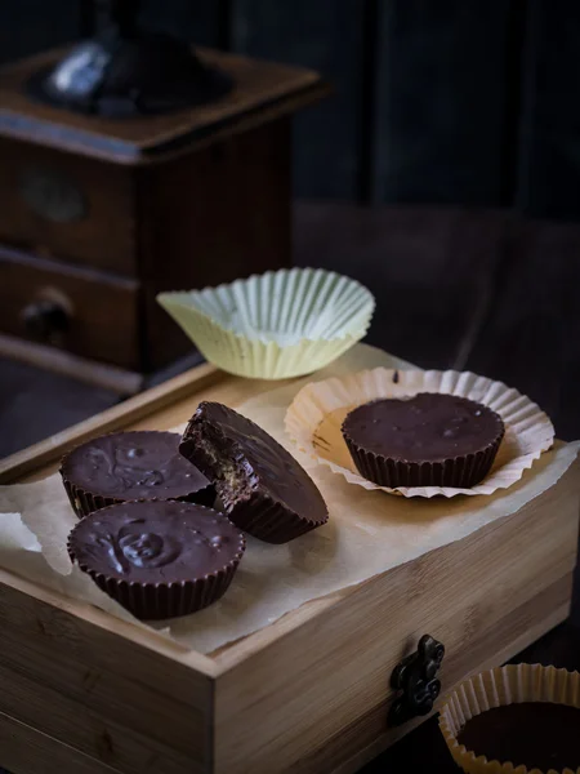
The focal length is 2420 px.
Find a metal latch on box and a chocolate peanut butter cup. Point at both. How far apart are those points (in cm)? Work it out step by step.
Metal latch on box: at (416, 681), depth: about 88.7 cm
Chocolate peanut butter cup: at (159, 555), depth: about 84.1 cm
Offset across the image: about 10.4 cm
Depth offset = 88.7 - 84.1 = 4.6 cm
Total distance = sqrt(offset across the image^2 + depth offset^2) = sqrt(10.4^2 + 4.6^2) = 11.4 cm
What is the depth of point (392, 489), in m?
0.914
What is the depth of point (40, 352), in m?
1.231
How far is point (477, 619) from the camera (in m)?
0.921
